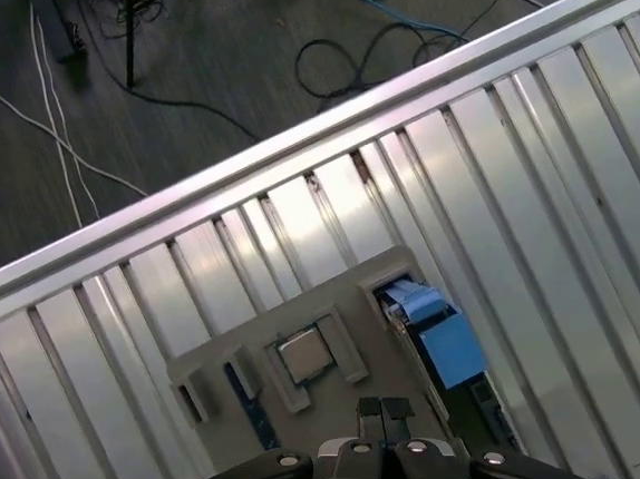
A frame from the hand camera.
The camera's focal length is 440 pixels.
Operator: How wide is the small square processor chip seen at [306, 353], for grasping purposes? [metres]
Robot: Approx. 0.033 m
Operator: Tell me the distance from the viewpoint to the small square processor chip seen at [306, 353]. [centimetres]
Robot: Approx. 32.5 cm
